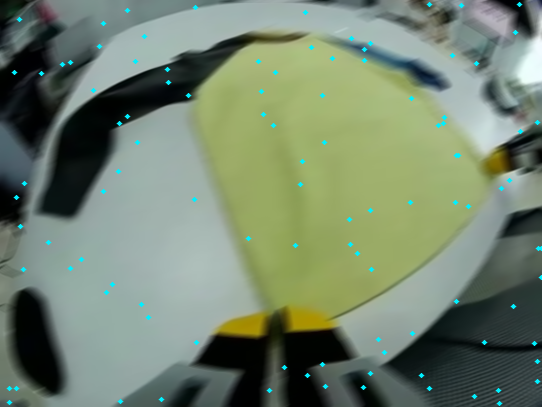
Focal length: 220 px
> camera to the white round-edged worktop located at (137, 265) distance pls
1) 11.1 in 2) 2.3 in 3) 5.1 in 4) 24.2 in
3)
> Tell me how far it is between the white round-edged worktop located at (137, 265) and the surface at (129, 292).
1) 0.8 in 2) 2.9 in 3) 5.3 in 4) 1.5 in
1)
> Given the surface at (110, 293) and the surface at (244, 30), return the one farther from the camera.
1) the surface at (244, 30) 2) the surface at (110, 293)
1)
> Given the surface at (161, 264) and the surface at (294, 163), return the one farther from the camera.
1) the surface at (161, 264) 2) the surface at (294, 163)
2)
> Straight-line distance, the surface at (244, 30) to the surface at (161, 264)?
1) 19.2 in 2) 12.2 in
1)
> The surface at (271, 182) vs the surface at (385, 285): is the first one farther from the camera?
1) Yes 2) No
1)
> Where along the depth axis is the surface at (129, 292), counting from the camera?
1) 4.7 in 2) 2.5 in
1)
